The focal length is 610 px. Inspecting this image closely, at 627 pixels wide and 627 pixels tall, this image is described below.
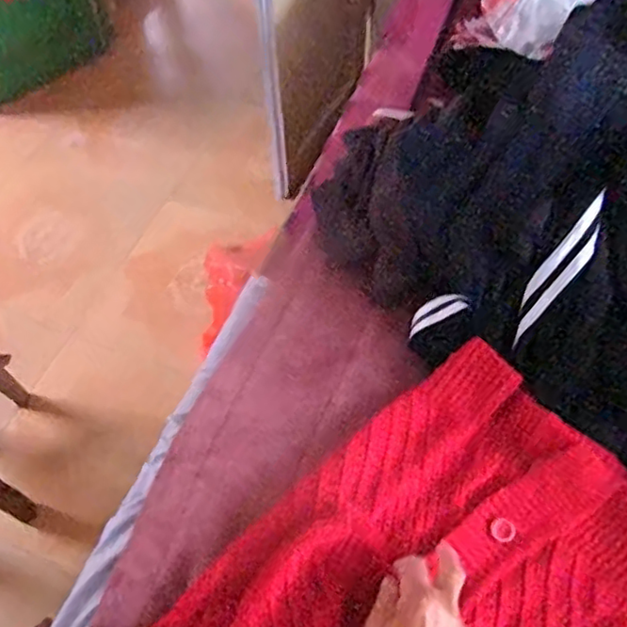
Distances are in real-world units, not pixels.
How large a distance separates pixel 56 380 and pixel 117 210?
0.66 meters

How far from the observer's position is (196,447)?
661mm

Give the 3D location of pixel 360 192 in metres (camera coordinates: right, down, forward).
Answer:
(0.061, -0.158, 0.824)

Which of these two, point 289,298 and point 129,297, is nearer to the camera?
point 289,298

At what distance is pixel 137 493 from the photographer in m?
0.65

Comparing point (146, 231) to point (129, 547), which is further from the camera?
point (146, 231)

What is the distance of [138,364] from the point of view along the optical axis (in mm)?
1576

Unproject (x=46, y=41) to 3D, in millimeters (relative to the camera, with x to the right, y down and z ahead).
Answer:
(-948, -959, 2209)

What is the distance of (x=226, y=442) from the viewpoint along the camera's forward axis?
2.205ft

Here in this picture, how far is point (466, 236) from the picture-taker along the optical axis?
0.73m

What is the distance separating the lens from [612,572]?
57.9 cm

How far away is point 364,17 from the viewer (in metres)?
1.80

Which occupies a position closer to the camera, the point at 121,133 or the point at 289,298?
the point at 289,298

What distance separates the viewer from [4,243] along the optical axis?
1.77 m

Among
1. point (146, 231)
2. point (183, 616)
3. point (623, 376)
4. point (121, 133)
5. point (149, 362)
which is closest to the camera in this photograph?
point (183, 616)

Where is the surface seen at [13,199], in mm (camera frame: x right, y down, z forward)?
(-925, -350, 1883)

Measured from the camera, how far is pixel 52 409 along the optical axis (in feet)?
4.42

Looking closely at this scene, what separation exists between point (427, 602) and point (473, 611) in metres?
0.12

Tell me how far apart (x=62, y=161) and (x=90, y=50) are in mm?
540

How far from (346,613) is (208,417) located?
0.844ft

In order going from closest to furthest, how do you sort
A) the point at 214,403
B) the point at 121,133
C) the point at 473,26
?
1. the point at 214,403
2. the point at 473,26
3. the point at 121,133

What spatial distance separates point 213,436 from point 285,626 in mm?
216

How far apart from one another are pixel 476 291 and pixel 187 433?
36.0 cm
